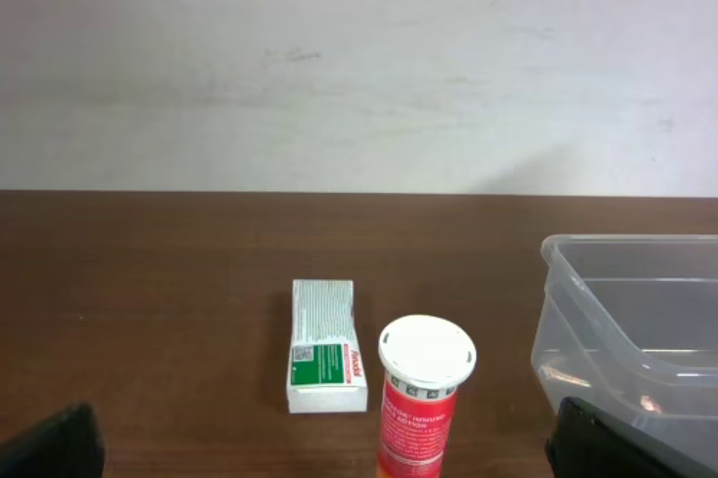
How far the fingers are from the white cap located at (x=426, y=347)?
I estimate 76 mm.
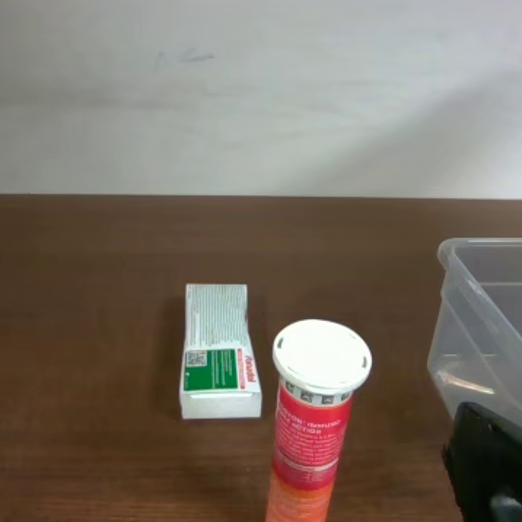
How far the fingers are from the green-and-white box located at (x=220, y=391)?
I estimate 204 mm.
